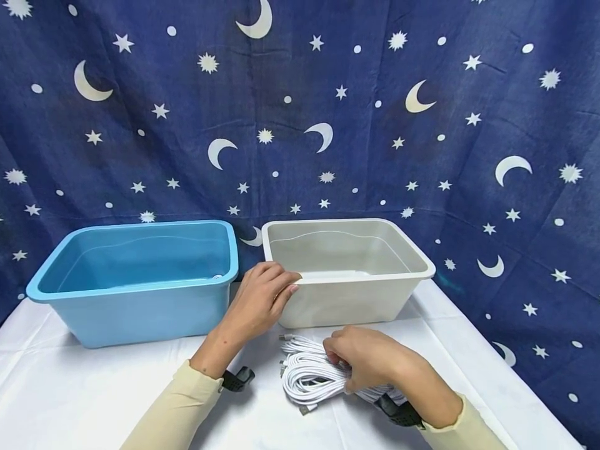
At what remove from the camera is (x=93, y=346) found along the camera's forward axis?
0.536 meters

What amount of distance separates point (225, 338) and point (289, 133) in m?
0.442

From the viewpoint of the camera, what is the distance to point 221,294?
1.780 feet

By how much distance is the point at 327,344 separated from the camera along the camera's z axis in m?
0.481

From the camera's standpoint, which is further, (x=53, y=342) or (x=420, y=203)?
(x=420, y=203)

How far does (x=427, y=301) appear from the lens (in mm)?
740

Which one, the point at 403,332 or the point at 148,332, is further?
the point at 403,332

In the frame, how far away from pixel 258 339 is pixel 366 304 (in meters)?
0.236

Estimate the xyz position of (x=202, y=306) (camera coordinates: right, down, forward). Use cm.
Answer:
(-18.2, 16.8, 53.1)

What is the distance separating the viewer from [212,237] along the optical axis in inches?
26.39

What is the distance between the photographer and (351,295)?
0.621m

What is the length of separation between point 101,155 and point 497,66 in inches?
29.91

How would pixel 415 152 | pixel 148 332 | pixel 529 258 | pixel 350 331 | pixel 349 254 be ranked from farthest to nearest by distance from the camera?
pixel 349 254, pixel 415 152, pixel 529 258, pixel 148 332, pixel 350 331

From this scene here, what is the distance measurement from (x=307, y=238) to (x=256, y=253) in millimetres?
138

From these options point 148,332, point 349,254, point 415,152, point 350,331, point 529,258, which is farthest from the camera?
point 349,254

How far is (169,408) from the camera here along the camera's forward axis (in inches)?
14.60

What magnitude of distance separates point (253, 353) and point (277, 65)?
1.954 ft

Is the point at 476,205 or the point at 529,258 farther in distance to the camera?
the point at 476,205

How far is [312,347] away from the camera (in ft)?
1.807

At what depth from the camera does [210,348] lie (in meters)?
0.414

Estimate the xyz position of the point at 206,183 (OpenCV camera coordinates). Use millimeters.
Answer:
(-197, -97, 597)

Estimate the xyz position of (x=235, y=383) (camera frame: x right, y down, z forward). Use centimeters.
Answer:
(-9.6, 26.3, 42.8)

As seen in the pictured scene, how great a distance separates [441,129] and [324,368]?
1.914ft
